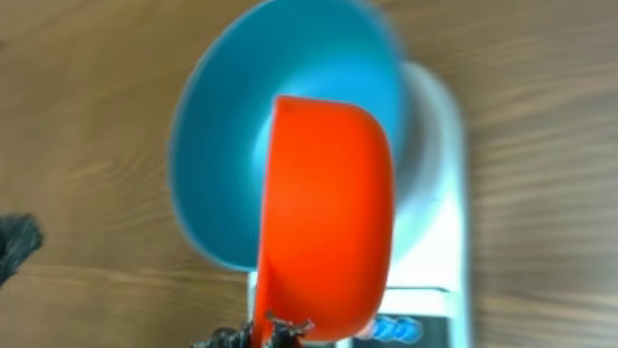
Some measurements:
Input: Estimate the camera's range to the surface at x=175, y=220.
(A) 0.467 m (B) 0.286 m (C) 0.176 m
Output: A
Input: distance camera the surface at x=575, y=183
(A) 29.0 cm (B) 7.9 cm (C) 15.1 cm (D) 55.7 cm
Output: A
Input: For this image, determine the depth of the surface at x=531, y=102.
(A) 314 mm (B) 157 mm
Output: A
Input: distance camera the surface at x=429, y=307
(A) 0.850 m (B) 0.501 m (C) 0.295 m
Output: C
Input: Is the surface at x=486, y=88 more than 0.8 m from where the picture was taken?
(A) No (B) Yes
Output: A
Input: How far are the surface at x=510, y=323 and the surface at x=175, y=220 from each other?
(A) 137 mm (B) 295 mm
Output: B
